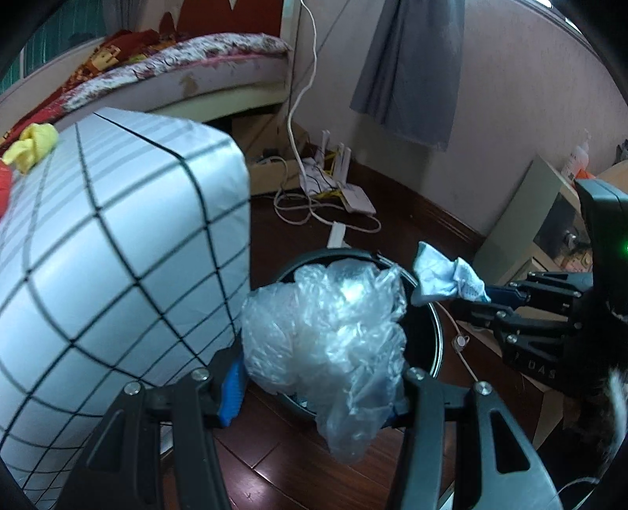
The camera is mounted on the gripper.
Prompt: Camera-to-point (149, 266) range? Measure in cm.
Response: 9.4 cm

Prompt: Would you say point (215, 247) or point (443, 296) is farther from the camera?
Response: point (443, 296)

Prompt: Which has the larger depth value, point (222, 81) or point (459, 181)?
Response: point (459, 181)

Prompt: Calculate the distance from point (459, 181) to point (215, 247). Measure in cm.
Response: 81.6 cm

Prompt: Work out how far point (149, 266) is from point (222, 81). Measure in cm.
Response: 76.4 cm

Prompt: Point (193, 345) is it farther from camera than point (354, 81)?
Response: no

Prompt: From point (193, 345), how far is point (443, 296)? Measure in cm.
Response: 19.4 cm

